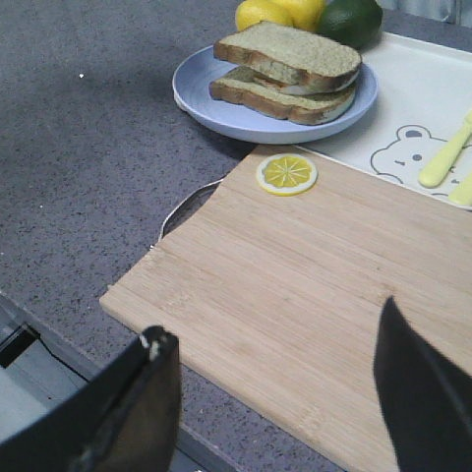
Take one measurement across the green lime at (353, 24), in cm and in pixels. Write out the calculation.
True size ≈ 7.8 cm
Edge pixels: (319, 24), (381, 24)
Size in the image = 381 - 319 = 62 px
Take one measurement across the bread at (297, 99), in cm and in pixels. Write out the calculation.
True size ≈ 15.5 cm
Edge pixels: (209, 85), (347, 107)
Size in the image = sqrt((347 - 209)^2 + (107 - 85)^2) = 140 px
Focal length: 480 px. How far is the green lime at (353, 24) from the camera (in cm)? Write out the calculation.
Depth = focal length * true size / size in the image = 480 * 7.8 / 62 = 60.4 cm
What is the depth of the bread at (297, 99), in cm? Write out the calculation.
Depth = focal length * true size / size in the image = 480 * 15.5 / 140 = 53.1 cm
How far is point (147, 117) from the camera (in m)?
0.568
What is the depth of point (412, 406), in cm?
8.9
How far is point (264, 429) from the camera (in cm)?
32.2
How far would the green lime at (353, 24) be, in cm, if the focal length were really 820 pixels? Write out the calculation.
Depth = focal length * true size / size in the image = 820 * 7.8 / 62 = 103.2 cm
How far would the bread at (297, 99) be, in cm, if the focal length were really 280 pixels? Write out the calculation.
Depth = focal length * true size / size in the image = 280 * 15.5 / 140 = 31.0 cm
